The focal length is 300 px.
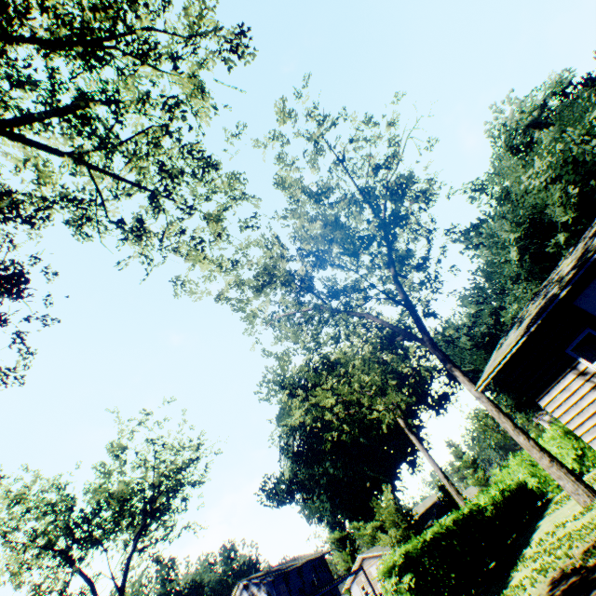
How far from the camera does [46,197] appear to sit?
35.7ft

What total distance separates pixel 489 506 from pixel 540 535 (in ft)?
13.6

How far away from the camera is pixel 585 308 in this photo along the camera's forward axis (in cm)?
917

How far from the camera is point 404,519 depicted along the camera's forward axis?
55.1 ft

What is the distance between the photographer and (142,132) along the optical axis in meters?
9.60

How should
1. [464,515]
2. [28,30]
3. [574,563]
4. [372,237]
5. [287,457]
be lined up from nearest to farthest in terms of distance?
[574,563], [28,30], [464,515], [372,237], [287,457]

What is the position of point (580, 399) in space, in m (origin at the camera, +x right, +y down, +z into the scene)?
(9.17, 3.28, 9.66)

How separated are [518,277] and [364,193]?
18348 millimetres

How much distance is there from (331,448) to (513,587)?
3480cm

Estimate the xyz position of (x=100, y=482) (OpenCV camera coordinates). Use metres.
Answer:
(-23.64, 22.08, 35.59)

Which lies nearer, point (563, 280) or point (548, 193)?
point (563, 280)

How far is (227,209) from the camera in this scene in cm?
1680

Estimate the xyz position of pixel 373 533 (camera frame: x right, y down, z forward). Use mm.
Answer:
(13793, 42733, 54156)

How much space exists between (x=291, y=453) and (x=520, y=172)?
4327 cm

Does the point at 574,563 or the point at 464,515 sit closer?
the point at 574,563

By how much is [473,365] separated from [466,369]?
50.1 inches

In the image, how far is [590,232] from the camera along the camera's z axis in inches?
445

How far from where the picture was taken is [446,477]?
84.3 feet

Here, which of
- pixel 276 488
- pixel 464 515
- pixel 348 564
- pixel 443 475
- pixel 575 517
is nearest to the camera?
pixel 575 517

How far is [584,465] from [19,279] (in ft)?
103

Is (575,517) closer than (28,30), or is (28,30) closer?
(28,30)

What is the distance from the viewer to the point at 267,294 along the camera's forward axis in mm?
16062

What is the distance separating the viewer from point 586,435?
31.5ft
